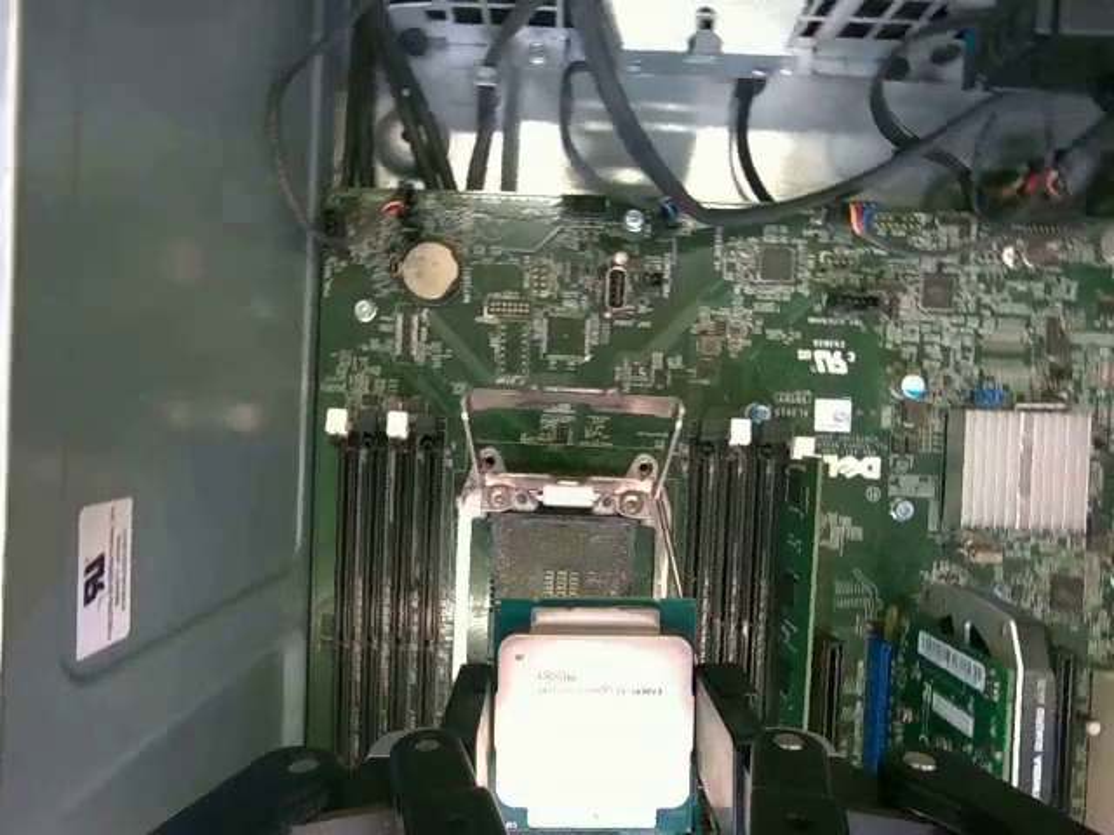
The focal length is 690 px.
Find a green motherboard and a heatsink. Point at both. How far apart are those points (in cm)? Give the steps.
Green motherboard: pixel (825, 348), depth ≈ 24.8 cm
Heatsink: pixel (1019, 465), depth ≈ 23.8 cm
Gap in the image plane ≈ 7.6 cm
Depth gap = 24.8 - 23.8 = 1.0 cm
Total distance = √(gap in the image plane² + depth gap²) = √(7.6² + 1.0²) = 7.7 cm
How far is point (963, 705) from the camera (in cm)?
19.6
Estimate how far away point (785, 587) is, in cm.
23.6
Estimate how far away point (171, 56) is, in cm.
15.6
